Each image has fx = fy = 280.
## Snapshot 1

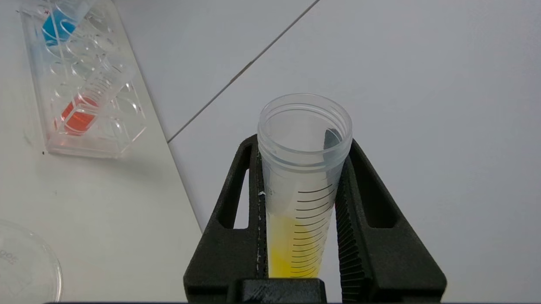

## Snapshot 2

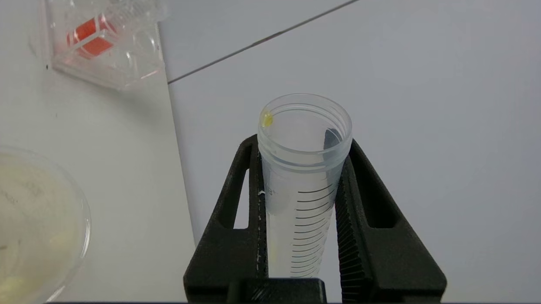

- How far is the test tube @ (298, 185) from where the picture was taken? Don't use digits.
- fourteen centimetres
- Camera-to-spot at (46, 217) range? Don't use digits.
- twenty-four centimetres
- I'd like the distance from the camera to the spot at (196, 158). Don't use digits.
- forty-three centimetres
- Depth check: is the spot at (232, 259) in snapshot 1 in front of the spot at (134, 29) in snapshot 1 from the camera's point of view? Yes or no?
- yes
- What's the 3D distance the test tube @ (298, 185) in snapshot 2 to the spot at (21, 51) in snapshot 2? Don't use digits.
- twenty-nine centimetres
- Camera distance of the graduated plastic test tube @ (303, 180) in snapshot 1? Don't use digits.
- ten centimetres
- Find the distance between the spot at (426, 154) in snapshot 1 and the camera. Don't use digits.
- twenty-nine centimetres
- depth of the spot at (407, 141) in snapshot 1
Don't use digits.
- thirty centimetres
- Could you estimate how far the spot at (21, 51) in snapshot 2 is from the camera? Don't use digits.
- twenty-six centimetres
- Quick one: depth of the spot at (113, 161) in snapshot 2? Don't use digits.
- thirty-two centimetres
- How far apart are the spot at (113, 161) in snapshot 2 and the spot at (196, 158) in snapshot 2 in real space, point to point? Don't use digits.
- thirteen centimetres
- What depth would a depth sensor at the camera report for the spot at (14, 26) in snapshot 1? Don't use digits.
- thirty-seven centimetres
